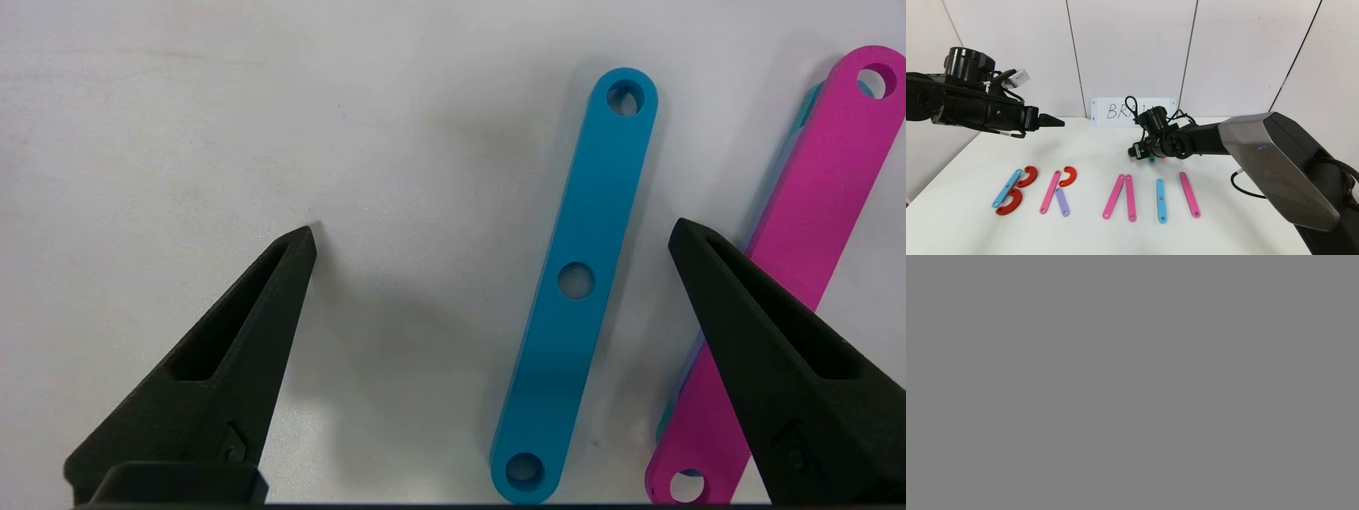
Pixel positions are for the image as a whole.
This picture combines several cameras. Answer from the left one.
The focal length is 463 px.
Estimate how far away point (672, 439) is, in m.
0.110
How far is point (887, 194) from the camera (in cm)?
12.6
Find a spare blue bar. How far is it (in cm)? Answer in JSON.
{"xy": [581, 283], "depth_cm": 12.4}
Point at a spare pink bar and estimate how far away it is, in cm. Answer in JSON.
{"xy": [814, 233], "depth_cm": 11.4}
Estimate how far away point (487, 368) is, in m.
0.125
